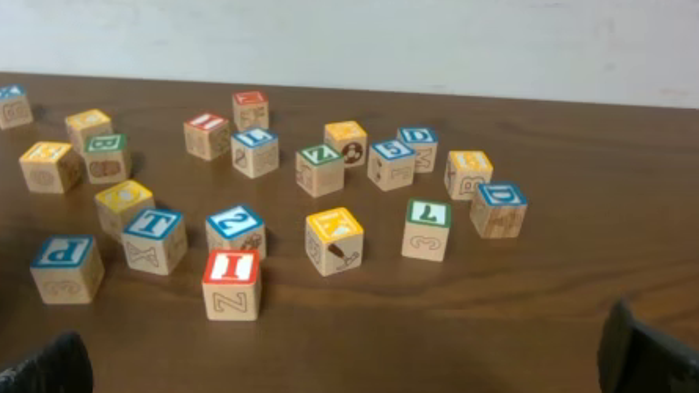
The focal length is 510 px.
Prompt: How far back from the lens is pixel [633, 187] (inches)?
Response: 17.9in

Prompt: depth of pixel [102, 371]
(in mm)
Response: 271mm

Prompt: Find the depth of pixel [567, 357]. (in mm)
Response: 298mm

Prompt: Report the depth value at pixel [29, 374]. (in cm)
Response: 7.5cm

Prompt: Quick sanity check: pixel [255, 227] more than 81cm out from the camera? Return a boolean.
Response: false

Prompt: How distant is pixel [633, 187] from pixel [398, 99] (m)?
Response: 0.261m

